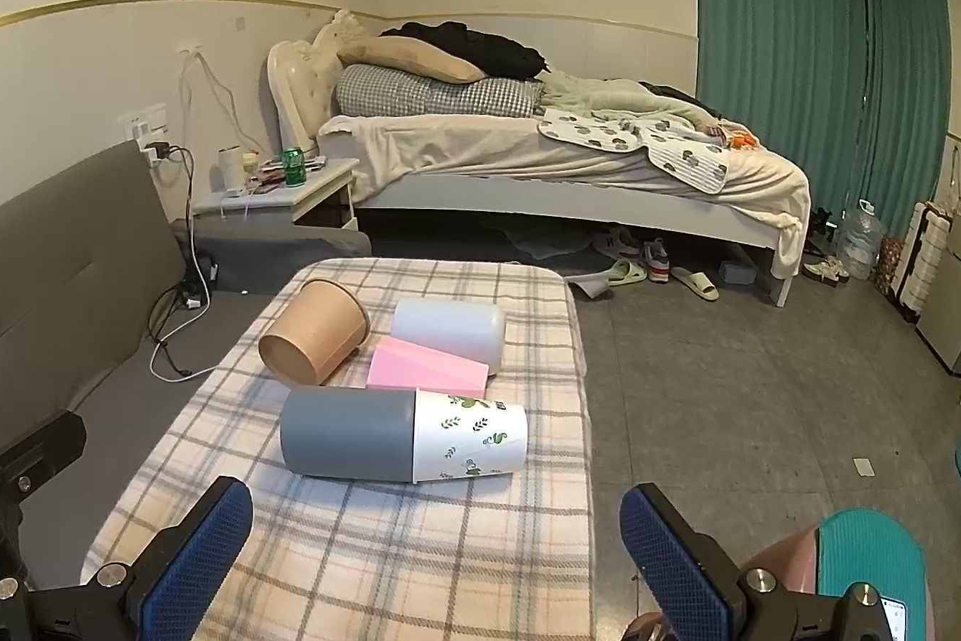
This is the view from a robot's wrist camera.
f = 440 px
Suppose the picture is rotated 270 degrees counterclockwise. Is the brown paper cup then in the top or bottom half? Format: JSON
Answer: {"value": "top"}
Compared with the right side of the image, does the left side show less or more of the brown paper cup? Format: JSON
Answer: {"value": "more"}
